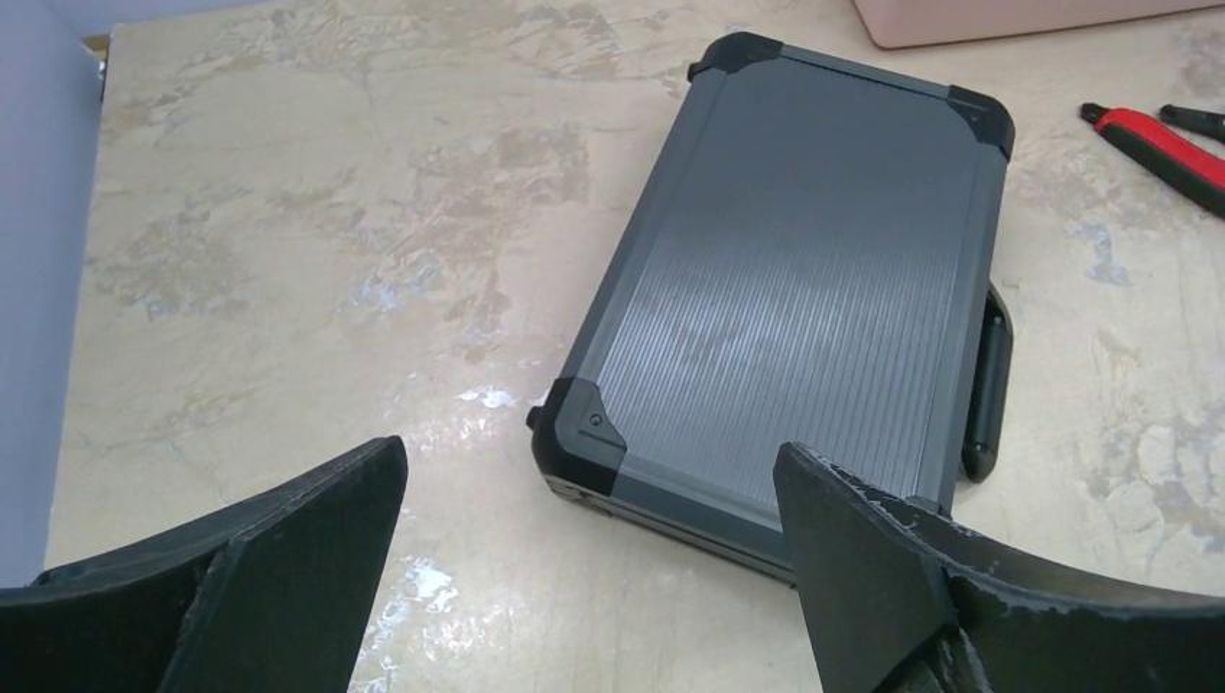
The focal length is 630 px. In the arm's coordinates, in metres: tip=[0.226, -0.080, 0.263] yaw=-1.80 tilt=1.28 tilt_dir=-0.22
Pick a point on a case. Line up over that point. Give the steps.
Case: at (793, 314)
Spot straight below the gripper: (615, 569)
Offset right in the image ≈ 0.099 m
Offset up in the image ≈ 0.122 m
Image right, in the arm's axes = (cos(yaw), sin(yaw)) = (cos(-1.80), sin(-1.80)) = (-0.227, -0.974)
Image up, in the arm's axes = (-sin(yaw), cos(yaw)) = (0.974, -0.227)
Move = offset right × image right + offset up × image up = 0.099 × (-0.227, -0.974) + 0.122 × (0.974, -0.227) = (0.096, -0.124) m
Target = tip + move = (0.226, -0.080) + (0.096, -0.124) = (0.322, -0.204) m
Distance to move = √(0.096² + (-0.124)²) = 0.157 m
Lined up before moving (within 0.02 m)? 0.157 ≥ 0.02, so no
